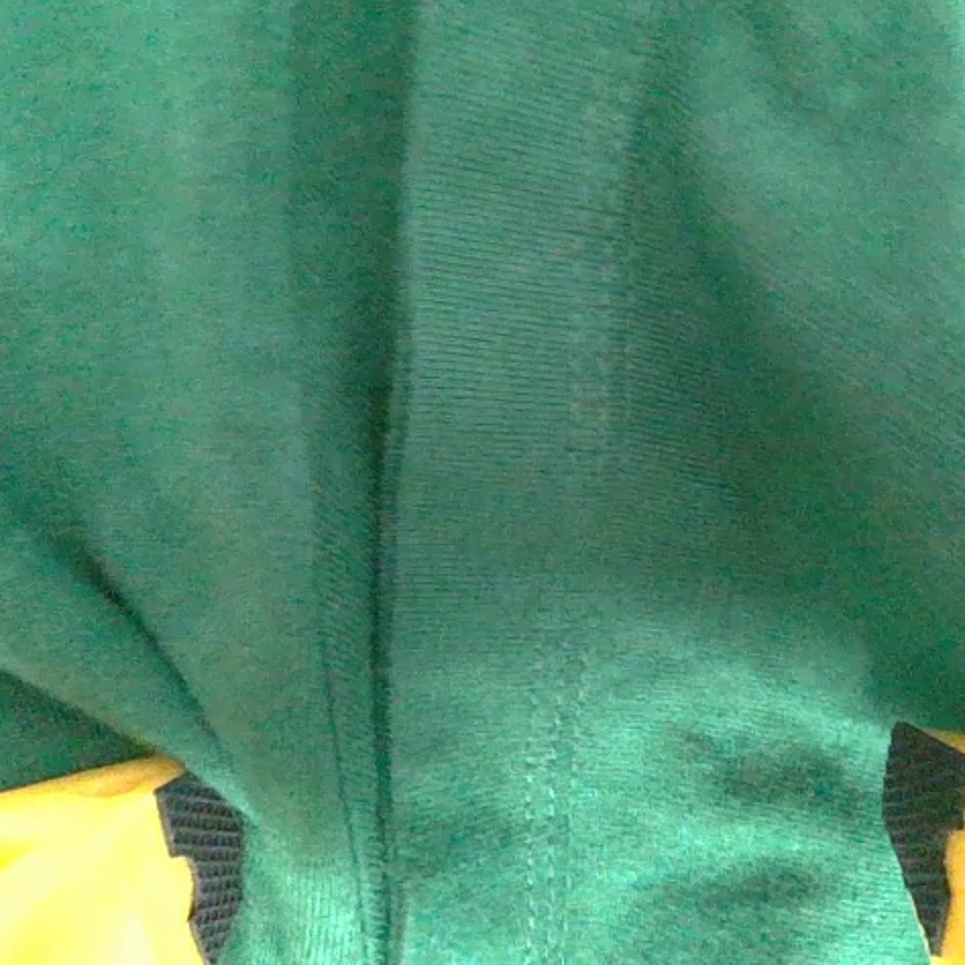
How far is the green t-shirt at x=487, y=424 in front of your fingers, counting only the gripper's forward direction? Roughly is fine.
0.01 m

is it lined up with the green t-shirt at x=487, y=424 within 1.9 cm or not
no

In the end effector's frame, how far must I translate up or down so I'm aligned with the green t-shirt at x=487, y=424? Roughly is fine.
up by 0.04 m

